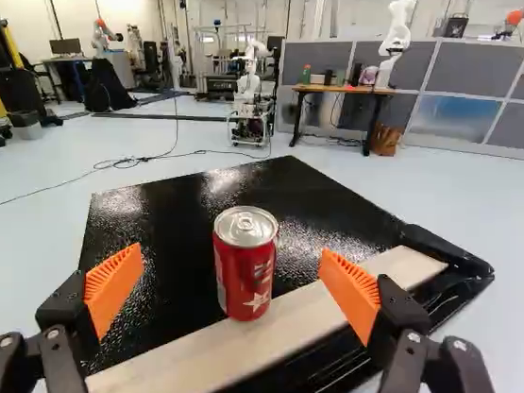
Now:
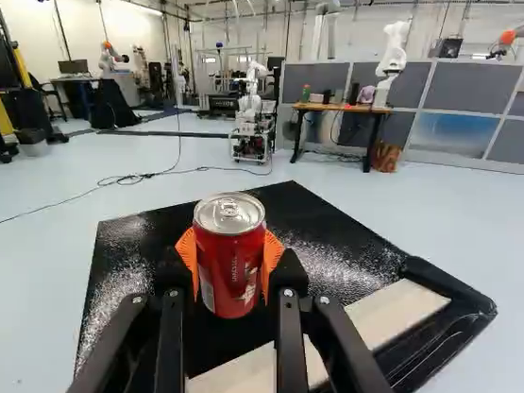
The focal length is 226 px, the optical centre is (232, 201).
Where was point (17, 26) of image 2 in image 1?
[5, 3]
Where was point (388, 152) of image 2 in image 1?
[388, 136]
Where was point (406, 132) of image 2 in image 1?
[407, 115]
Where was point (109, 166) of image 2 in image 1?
[106, 150]
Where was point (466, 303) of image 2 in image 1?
[464, 268]
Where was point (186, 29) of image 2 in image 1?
[182, 6]
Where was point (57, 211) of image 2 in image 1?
[54, 194]
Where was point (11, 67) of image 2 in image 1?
[1, 47]
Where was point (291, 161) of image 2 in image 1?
[290, 144]
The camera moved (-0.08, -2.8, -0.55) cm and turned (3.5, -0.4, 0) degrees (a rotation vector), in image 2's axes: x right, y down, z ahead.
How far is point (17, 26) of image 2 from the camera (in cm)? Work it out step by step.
In image 1: (5, 3)
Lens distortion: too large to triangulate
Estimated depth ≈ 451.2 cm
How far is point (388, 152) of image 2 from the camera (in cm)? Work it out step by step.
In image 1: (388, 136)
Lens distortion: small
Without the rotation = (388, 136) rotated by (-3.5, 0.4, 0) degrees = (388, 150)
Shift in y = 150 − 152 = -2 px, too small to triangulate
Estimated depth ≈ 272.9 cm
